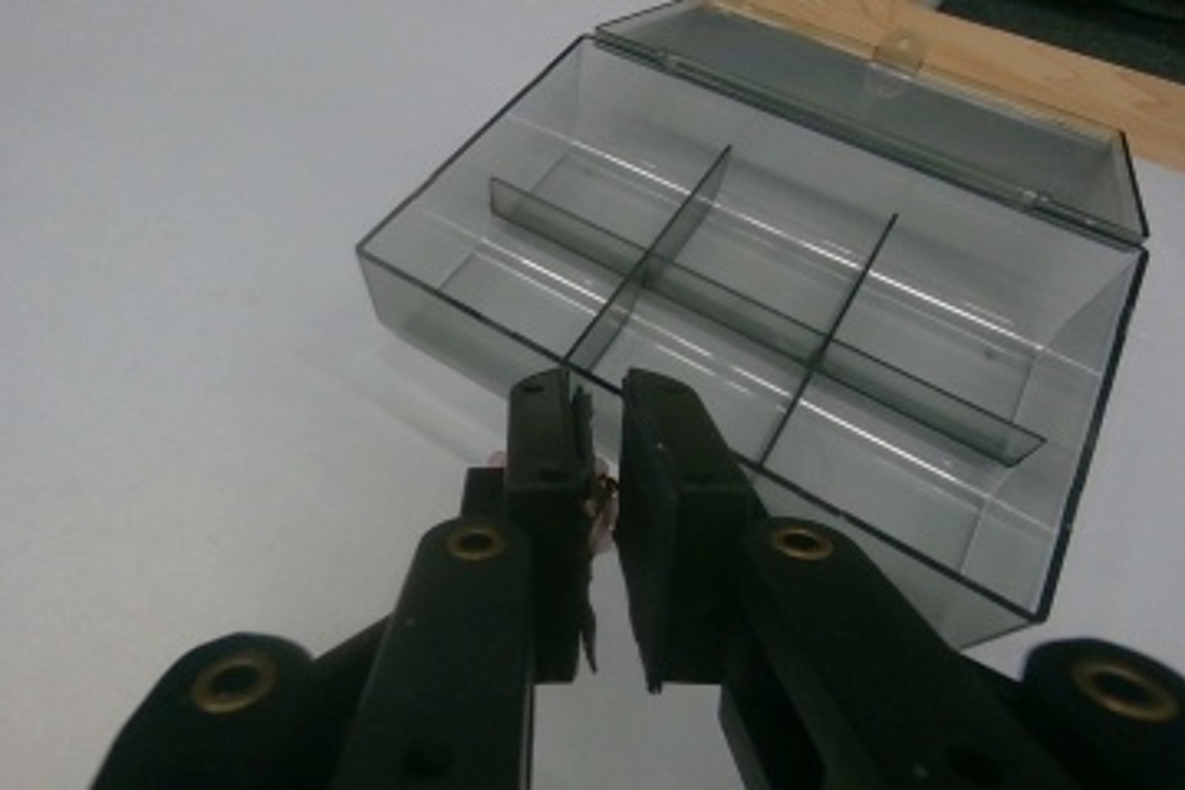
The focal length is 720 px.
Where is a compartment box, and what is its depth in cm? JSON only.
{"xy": [742, 215], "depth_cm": 25.5}
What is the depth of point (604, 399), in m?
0.181
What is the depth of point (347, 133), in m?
0.288
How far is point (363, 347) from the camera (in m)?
0.233
